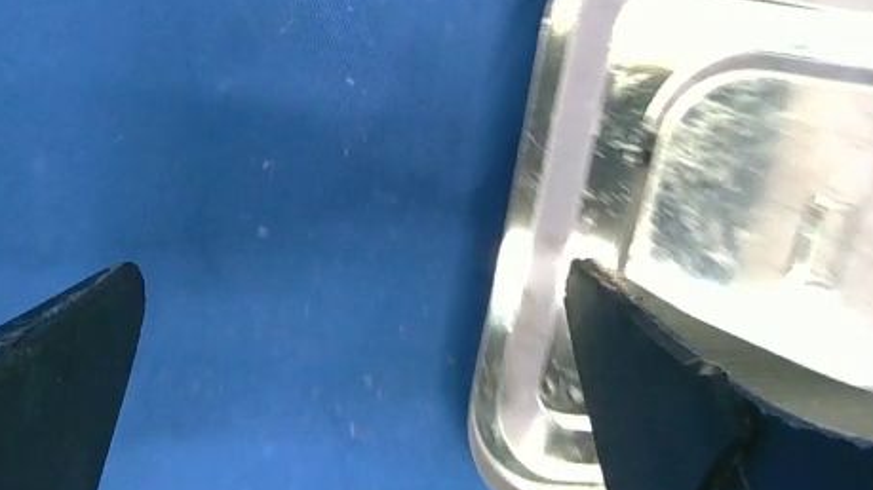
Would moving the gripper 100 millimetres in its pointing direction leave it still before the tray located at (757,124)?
nope

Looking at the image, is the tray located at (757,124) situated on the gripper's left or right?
right

